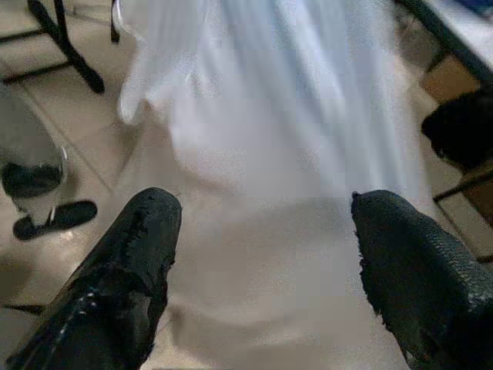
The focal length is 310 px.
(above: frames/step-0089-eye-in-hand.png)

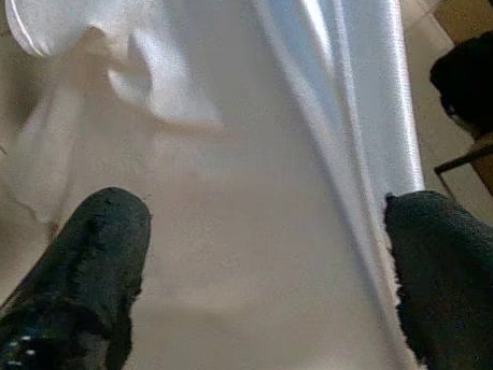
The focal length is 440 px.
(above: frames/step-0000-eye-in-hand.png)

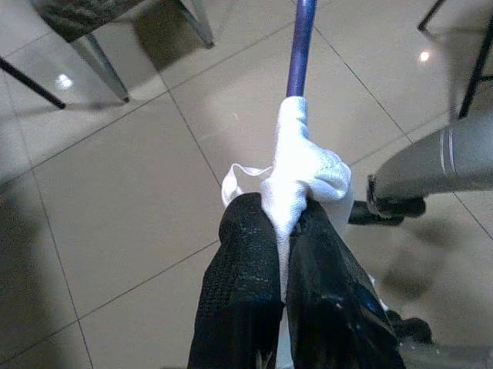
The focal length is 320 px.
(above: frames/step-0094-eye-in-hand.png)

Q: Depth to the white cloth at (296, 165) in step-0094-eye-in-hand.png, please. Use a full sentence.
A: The scene depth at the white cloth at (296, 165) in step-0094-eye-in-hand.png is 81 mm.
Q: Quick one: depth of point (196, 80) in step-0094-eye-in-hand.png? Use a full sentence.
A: The distance from the camera to point (196, 80) in step-0094-eye-in-hand.png is 1071 mm.
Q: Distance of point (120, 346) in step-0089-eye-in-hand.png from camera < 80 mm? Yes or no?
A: Yes
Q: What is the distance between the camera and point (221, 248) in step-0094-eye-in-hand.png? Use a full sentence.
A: Point (221, 248) in step-0094-eye-in-hand.png sits 71 mm from the camera.
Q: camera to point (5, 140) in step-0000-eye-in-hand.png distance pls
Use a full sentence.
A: Point (5, 140) in step-0000-eye-in-hand.png is at a depth of 805 mm.
